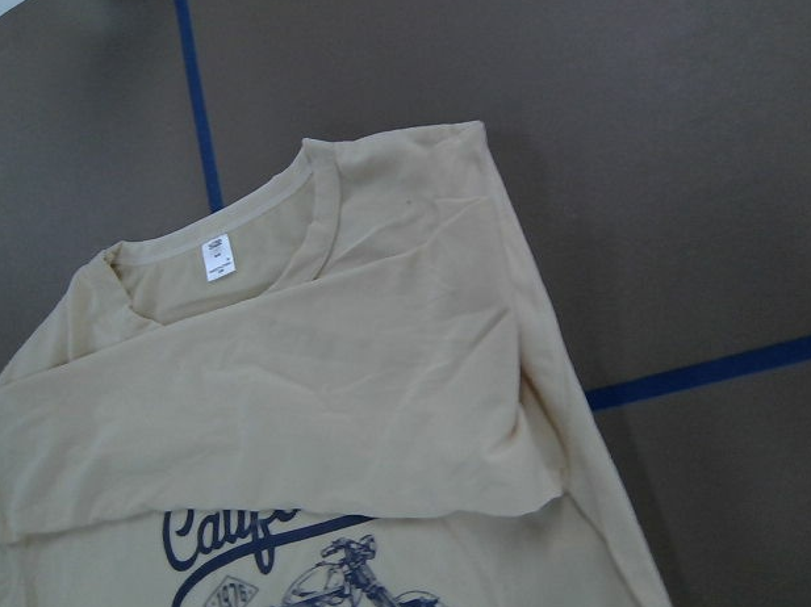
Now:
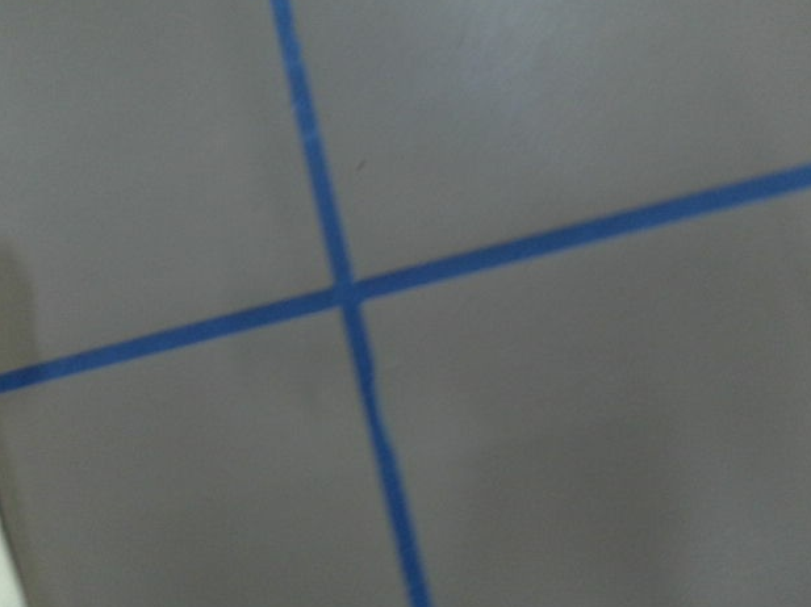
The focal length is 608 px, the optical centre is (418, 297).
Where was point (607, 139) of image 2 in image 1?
out of view
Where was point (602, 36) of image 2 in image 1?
out of view
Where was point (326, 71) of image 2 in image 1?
out of view
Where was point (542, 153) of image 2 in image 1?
out of view
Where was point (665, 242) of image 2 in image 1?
out of view
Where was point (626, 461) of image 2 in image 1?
out of view
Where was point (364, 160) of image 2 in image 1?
out of view
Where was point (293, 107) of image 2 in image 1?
out of view
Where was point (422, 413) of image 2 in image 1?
out of view
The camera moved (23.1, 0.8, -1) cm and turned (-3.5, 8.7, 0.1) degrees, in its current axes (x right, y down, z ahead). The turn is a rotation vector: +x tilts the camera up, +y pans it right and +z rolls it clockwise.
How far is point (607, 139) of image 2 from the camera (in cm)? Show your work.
Same point in image 1: out of view, so can't triangulate
Depth: about 25.5 cm
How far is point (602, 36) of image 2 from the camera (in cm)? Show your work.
Same point in image 1: out of view, so can't triangulate
Depth: about 25.8 cm
